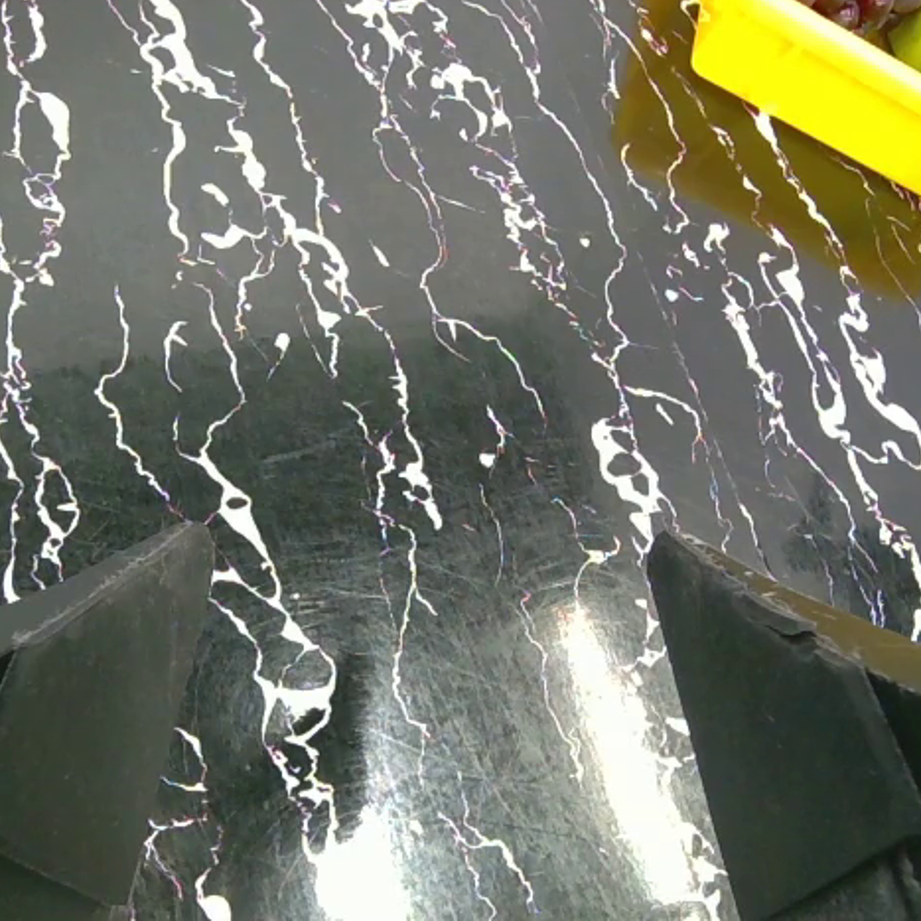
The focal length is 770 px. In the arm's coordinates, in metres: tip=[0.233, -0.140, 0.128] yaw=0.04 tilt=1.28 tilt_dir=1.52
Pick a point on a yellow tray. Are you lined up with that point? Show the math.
Yellow tray: at (778, 54)
Where the gripper would land, going straight down: (314, 647)
Gap right in the picture ≈ 0.210 m
Gap up in the picture ≈ 0.310 m
Picture right, in the arm's axes = (cos(yaw), sin(yaw)) = (cos(0.04), sin(0.04)) = (0.999, 0.040)
Picture up, in the arm's axes = (-sin(yaw), cos(yaw)) = (-0.040, 0.999)
Move = gap right × picture right + gap up × picture up = 0.210 × (0.999, 0.040) + 0.310 × (-0.040, 0.999) = (0.197, 0.318) m
Goal = tip + move = (0.233, -0.140) + (0.197, 0.318) = (0.430, 0.178) m
Distance to move = √(0.197² + 0.318²) = 0.374 m
Lined up (within 0.02 m)? 0.374 ≥ 0.02, so no
